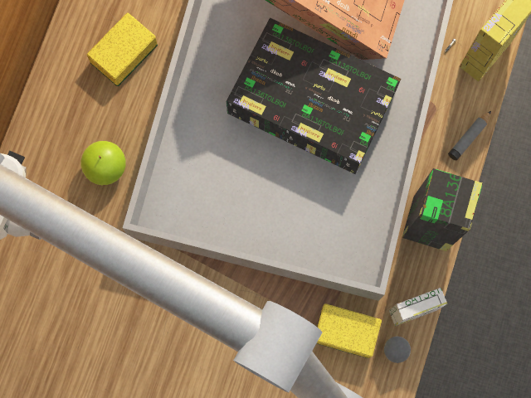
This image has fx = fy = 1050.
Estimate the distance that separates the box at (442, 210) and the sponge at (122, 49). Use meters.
0.57
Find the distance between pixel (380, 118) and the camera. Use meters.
1.60
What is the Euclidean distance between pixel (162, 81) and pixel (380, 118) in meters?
0.36
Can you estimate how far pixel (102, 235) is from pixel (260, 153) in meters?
0.65
